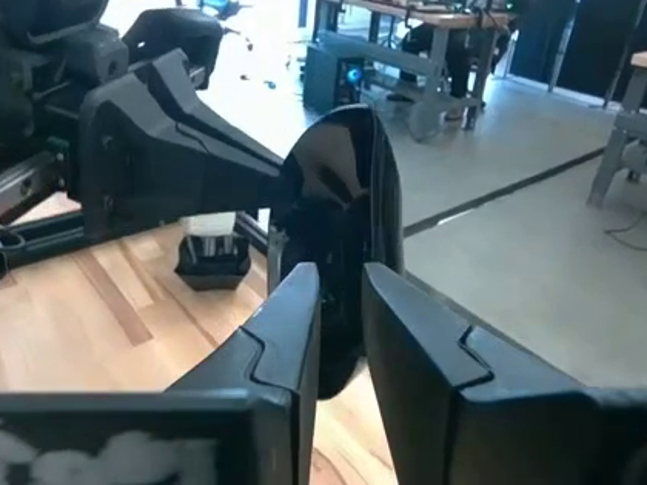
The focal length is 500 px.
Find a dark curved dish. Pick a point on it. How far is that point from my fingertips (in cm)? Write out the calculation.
Where the fingertips would meet: at (354, 289), depth ≈ 10.9 cm
Dark curved dish: at (335, 225), depth ≈ 16.5 cm
Forward = object depth - fingertip depth = 16.5 - 10.9 = 5.6 cm
Right of the fingertips ≈ -0.1 cm
Down from the fingertips ≈ -1.1 cm
Straight-line distance = sqrt(forward^2 + right^2 + down^2) = sqrt(5.6^2 + (-0.1)^2 + (-1.1)^2) = 5.7 cm
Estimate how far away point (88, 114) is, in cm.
16.4
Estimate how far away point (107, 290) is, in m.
0.591
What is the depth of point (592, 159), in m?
3.506
